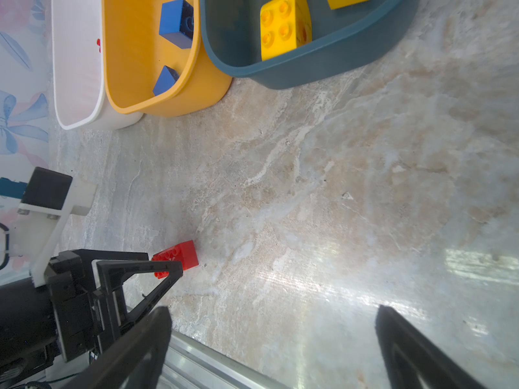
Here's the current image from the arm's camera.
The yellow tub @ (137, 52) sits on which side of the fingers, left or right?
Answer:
Left
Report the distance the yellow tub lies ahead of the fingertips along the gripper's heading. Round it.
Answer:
Approximately 28 centimeters
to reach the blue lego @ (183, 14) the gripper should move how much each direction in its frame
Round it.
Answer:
9 centimeters to the left / 14 centimeters up / 23 centimeters forward
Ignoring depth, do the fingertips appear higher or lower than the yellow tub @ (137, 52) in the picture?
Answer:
Lower
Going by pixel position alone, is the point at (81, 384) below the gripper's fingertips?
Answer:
Yes
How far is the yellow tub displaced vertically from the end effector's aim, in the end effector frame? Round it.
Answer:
12 centimeters up
